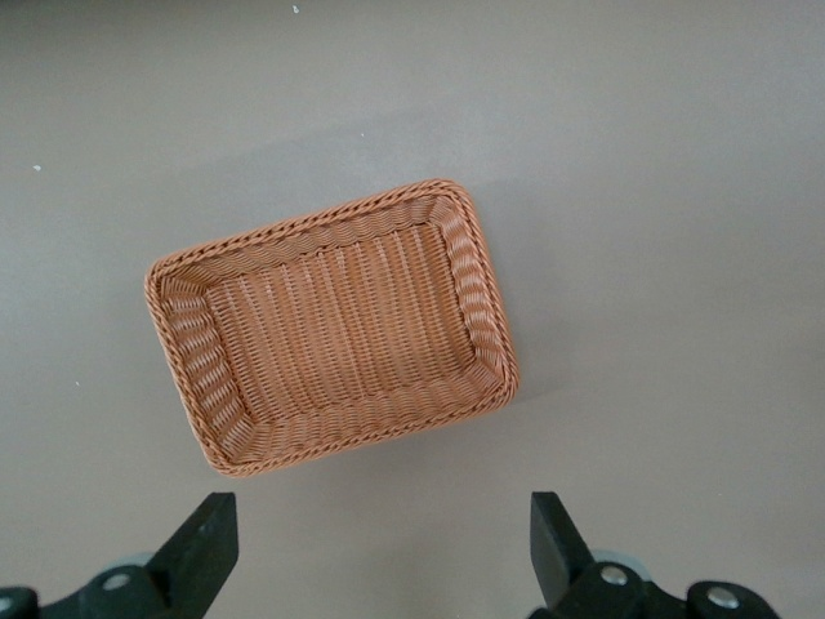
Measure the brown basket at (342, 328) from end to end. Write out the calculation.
Actual size ≈ 34.0 cm
Edges: (174, 377), (495, 284)
Size in pixels = √((495 - 174)² + (377 - 284)²) = 334 px
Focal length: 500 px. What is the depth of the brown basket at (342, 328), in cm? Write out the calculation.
Depth = focal length · actual size / size in pixels = 500 · 34.0 / 334 = 50.9 cm
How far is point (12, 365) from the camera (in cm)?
56.7
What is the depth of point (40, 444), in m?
0.580
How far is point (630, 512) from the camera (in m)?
0.598
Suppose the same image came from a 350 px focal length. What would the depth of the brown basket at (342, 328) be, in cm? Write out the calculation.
Depth = focal length · actual size / size in pixels = 350 · 34.0 / 334 = 35.6 cm
